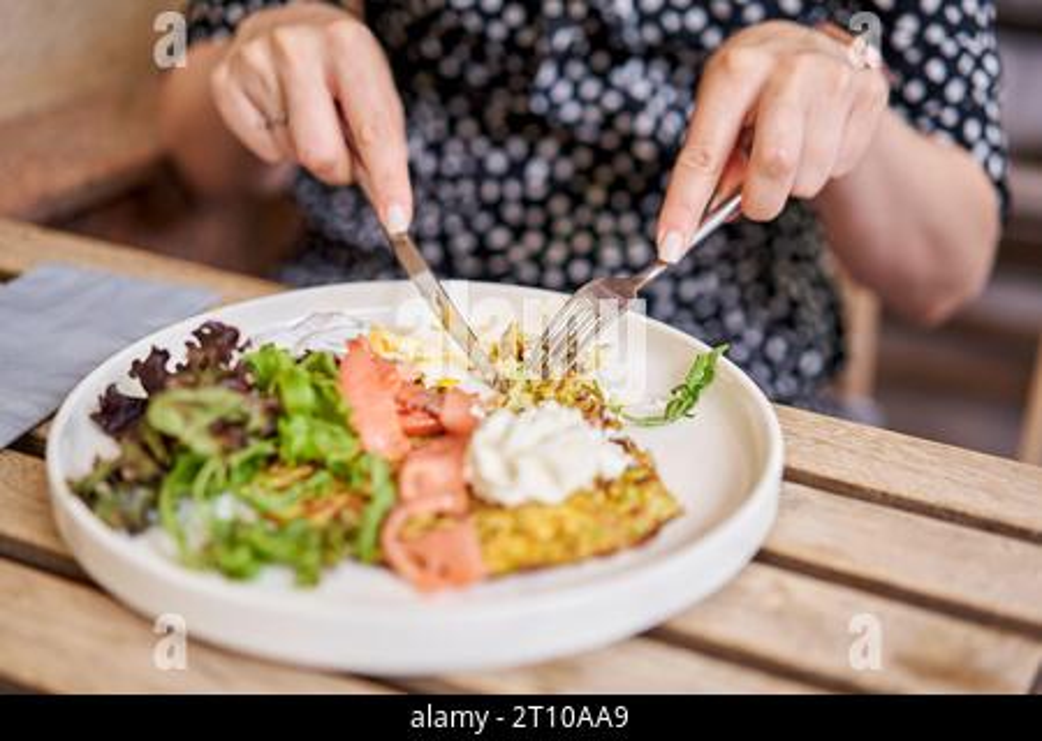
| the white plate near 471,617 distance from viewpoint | 636 millimeters. |
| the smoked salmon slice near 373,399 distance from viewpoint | 740 millimeters. |
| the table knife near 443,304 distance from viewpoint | 820 millimeters. |
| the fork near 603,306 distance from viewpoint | 822 millimeters. |
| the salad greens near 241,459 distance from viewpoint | 702 millimeters. |
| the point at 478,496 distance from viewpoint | 700 millimeters. |
